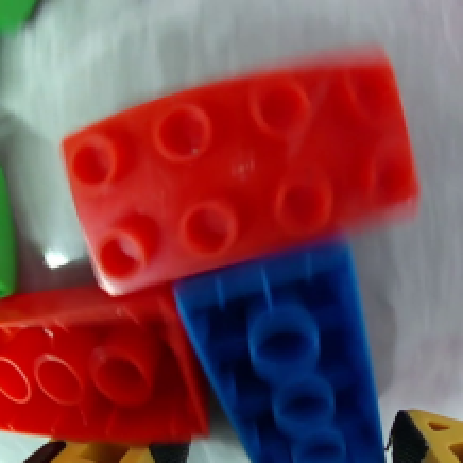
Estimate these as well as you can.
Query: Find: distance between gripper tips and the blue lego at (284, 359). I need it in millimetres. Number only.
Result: 38
